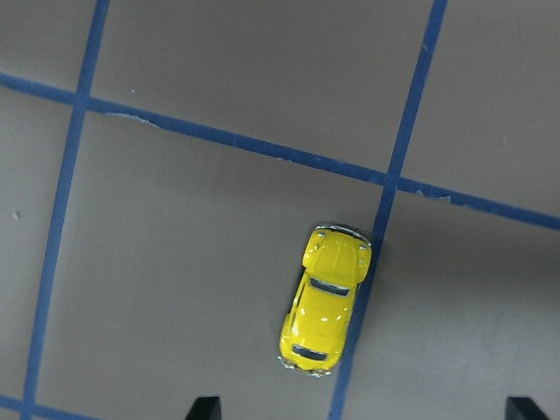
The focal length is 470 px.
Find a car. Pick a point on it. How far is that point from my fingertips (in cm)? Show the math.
Where the fingertips would meet: pixel (359, 408), depth ≈ 16.0 cm
Car: pixel (337, 254), depth ≈ 31.7 cm
Forward = object depth − fingertip depth = 31.7 − 16.0 = 15.7 cm
Right of the fingertips ≈ -0.3 cm
Down from the fingertips ≈ -4.8 cm
Distance = √(forward² + right² + down²) = √(15.7² + (-0.3)² + (-4.8)²) = 16.4 cm
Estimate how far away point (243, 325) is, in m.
0.35
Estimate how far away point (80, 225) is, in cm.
34.8
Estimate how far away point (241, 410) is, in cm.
36.0
